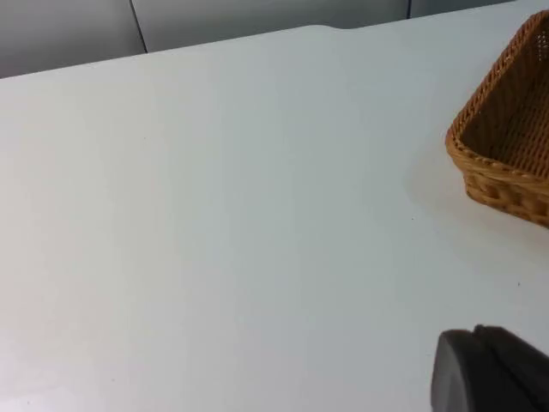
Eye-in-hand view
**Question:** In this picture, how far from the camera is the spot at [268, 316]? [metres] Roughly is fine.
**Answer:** 0.45

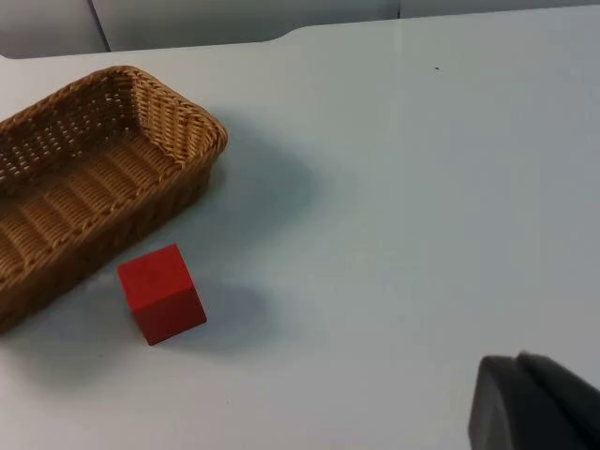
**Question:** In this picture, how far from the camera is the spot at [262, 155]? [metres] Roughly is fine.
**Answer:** 0.59

